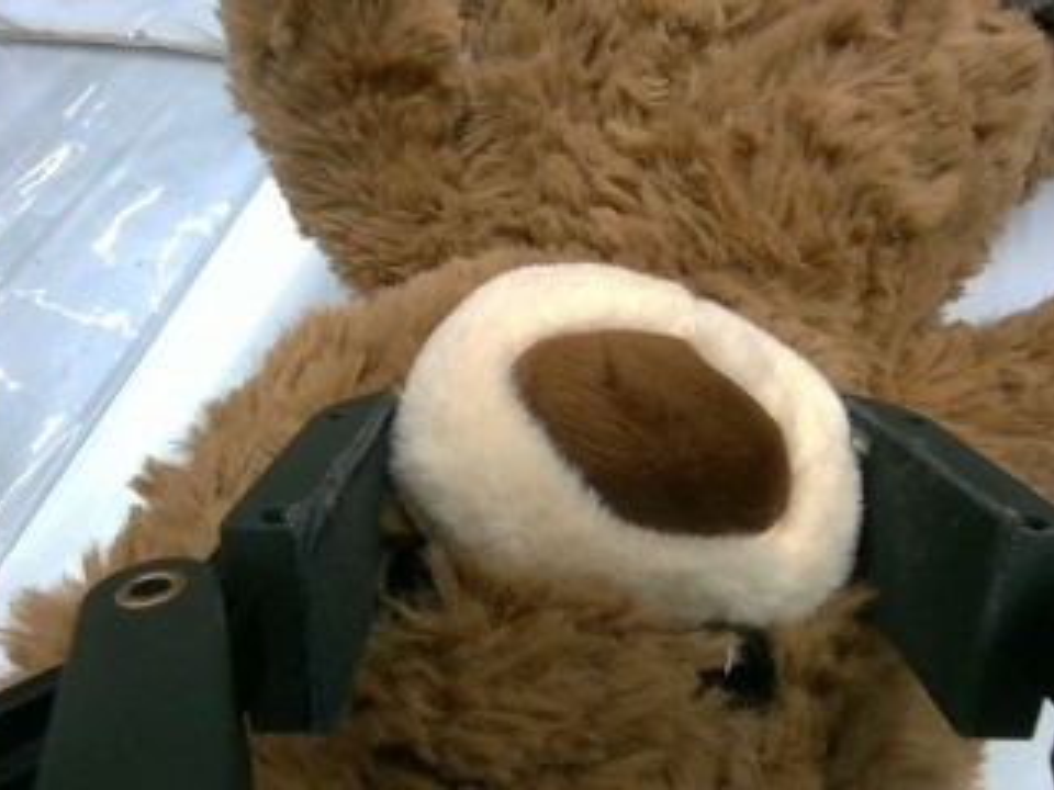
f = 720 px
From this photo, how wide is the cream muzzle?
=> 2.4 in
